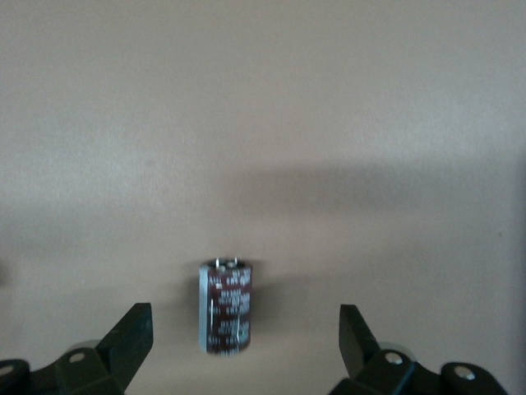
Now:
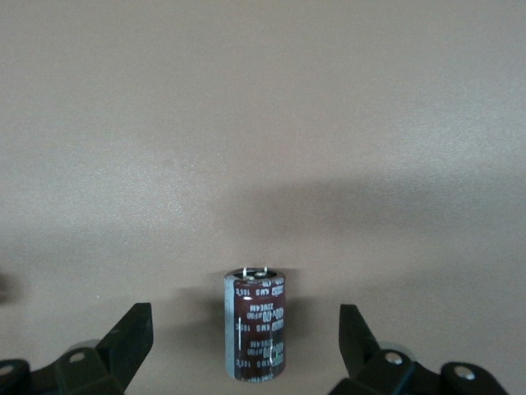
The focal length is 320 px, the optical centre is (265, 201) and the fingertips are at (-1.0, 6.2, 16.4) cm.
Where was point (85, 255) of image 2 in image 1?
[72, 243]
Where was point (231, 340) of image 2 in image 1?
[204, 320]
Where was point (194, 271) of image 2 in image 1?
[172, 260]
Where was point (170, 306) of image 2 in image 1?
[150, 291]
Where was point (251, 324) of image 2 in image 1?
[222, 307]
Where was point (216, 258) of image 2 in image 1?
[193, 248]
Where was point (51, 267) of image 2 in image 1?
[39, 253]
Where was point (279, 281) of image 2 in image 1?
[247, 271]
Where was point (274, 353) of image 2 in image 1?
[241, 331]
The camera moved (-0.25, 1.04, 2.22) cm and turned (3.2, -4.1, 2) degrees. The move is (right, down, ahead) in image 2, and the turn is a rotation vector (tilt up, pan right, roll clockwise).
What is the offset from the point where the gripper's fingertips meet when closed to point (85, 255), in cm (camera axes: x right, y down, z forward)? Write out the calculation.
Same point in image 1: (72, 243)
Lens distortion: small
Corrected for the turn = (72, 243) rotated by (-3.2, 4.1, -2) degrees = (102, 265)
Shift in x = 102 − 85 = 17 px
Pixels from centre = 102 − 265 = -163 px
Depth = (focal length × move right − pixels from centre × move ahead) ÷ shift = (320 × (-0.25) − (-163) × 2.22) ÷ 17 = (-80 − (-361.86)) ÷ 17 = 281.86 ÷ 17 = 16.6 cm
Right of the camera = (x − centre x) × depth ÷ focal length = (85 − 265) × 16.6 ÷ 320 = -9.3 cm
Down from the camera = (y − centre y) × depth ÷ focal length = (255 − 201) × 16.6 ÷ 320 = 2.8 cm
Offset = (right, down, depth) − fingertips = (-9.3, 2.8, 16.6) − (-1.0, 6.2, 16.4) = (-8.3, -3.4, 0.2) cm
If I closed now, would that point be between the fingertips? no
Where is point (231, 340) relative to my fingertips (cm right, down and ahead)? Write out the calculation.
Same point in image 1: (204, 320)
Lens distortion: small
Corrected for the turn = (204, 320) rotated by (-3.2, 4.1, -2) degrees = (231, 341)
Shift in y = 341 − 340 = 1 px, too small to triangulate
Depth by eye ≈ 14.7 cm
Right of the camera = (x − centre x) × depth ÷ focal length = (231 − 265) × 14.7 ÷ 320 = -1.6 cm
Down from the camera = (y − centre y) × depth ÷ focal length = (340 − 201) × 14.7 ÷ 320 = 6.4 cm
Offset = (right, down, depth) − fingertips = (-1.6, 6.4, 14.7) − (-1.0, 6.2, 16.4) = (-0.6, 0.2, -1.7) cm
If I closed now, would that point be between the fingertips? yes
